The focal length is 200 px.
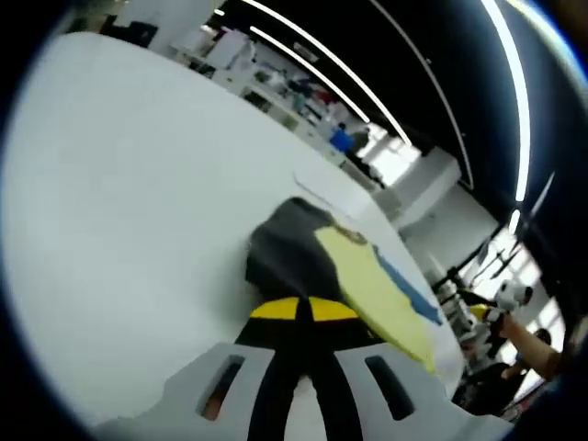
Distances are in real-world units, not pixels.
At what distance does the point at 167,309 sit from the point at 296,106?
5.830 metres

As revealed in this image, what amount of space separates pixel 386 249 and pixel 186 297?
0.578 metres

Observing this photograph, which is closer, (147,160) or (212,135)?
(147,160)

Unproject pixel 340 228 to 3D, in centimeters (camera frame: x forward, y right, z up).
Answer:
(38.1, 7.7, -2.5)

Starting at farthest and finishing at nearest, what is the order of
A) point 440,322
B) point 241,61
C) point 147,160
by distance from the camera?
point 241,61
point 440,322
point 147,160

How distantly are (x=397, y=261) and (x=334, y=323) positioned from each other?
571 mm

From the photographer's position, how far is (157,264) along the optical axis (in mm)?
111

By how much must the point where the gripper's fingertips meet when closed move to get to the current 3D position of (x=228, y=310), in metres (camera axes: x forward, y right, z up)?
(0.005, -0.054, -0.022)

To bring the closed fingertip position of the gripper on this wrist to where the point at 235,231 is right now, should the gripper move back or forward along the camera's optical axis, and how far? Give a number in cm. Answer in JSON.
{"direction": "forward", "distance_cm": 7.3}

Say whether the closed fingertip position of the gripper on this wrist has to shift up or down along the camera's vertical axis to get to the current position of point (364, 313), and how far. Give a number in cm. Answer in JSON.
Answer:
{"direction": "down", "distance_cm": 5.9}

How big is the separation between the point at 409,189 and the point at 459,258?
2015mm

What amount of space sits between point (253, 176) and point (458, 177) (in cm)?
513.7

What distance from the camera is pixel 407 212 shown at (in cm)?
375.9

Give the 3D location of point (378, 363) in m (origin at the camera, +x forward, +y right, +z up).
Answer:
(0.051, 0.028, -0.053)

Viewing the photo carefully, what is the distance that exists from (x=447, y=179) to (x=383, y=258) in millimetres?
4468

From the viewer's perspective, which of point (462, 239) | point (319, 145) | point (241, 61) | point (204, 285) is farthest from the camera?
point (462, 239)

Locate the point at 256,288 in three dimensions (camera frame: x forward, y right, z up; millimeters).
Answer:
(163, -40, -64)

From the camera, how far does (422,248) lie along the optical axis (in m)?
3.981

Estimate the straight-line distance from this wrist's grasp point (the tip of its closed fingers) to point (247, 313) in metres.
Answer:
0.051

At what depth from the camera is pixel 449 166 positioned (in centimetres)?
331.0

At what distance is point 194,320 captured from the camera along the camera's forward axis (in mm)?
104

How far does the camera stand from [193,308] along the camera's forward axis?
0.110 metres

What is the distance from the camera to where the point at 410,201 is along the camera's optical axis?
3.766 m

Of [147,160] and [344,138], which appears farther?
[344,138]

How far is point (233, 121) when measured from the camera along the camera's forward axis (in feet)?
1.479

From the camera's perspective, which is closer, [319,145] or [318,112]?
[319,145]

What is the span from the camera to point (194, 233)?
156mm
